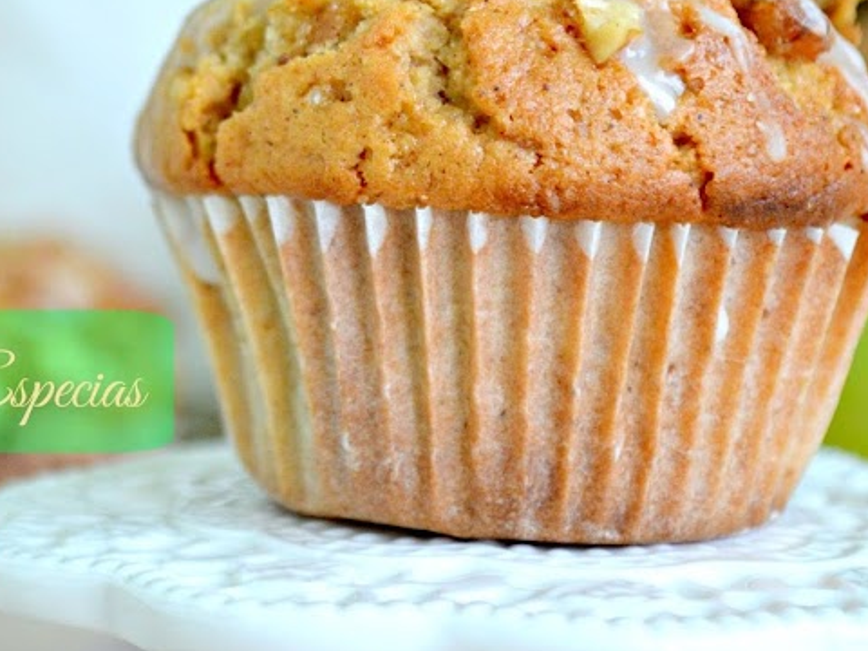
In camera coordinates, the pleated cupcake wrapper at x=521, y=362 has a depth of 11 inches.
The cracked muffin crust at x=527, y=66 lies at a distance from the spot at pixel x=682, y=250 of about 1 inch.
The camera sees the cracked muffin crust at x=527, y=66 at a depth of 10 inches.
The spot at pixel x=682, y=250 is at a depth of 10 inches.
